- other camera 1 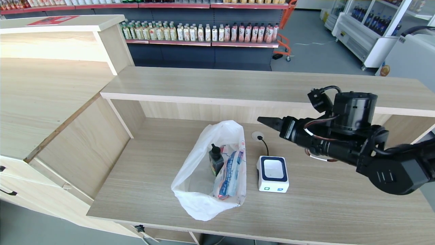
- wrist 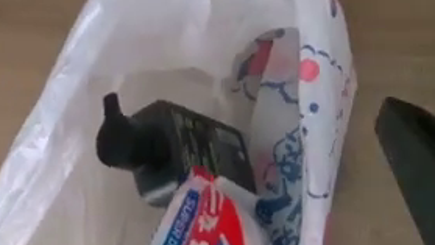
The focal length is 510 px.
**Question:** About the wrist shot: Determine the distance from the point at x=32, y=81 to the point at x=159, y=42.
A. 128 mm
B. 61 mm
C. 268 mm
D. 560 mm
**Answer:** C

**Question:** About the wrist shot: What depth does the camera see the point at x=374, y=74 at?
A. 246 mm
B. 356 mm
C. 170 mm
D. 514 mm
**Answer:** B

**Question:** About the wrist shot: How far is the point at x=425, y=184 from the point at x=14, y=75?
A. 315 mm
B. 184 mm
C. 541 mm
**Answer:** C

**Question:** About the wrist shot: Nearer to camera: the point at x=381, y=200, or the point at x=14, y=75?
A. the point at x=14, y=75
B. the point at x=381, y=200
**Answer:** B

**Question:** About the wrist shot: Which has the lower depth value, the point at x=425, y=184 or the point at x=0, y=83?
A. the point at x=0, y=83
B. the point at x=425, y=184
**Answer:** B

